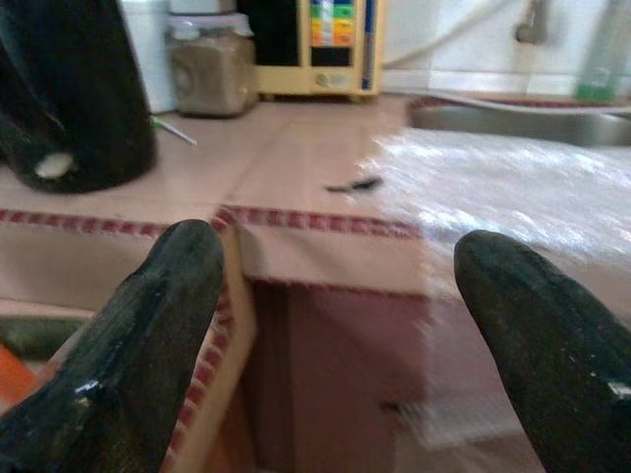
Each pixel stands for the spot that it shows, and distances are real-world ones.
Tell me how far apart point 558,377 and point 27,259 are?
47.1cm

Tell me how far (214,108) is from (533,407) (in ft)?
2.04

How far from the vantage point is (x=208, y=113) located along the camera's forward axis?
0.62 m

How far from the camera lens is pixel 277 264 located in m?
0.40

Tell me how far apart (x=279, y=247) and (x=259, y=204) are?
0.05 meters

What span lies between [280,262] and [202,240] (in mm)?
304

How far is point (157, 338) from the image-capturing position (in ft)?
0.22

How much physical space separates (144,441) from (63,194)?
432mm

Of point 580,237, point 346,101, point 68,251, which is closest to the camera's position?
point 580,237

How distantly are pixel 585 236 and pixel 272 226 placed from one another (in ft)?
0.88

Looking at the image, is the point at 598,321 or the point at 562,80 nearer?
the point at 598,321

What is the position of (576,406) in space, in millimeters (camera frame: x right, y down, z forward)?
(40, 27, 62)

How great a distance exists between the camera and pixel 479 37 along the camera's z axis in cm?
74.9

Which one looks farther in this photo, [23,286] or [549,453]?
[23,286]

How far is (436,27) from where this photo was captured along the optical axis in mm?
749

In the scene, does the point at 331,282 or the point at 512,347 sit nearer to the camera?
the point at 512,347

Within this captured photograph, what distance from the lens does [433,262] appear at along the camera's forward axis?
0.34m

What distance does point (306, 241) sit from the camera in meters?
0.38

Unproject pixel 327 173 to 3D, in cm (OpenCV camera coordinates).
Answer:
(0.8, -6.9, 45.3)

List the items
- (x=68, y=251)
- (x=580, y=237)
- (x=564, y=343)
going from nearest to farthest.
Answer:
(x=564, y=343)
(x=580, y=237)
(x=68, y=251)

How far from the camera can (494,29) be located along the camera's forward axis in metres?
0.74

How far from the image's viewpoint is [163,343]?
69 mm

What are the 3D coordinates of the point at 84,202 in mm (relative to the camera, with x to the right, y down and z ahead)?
(-240, -33, 402)
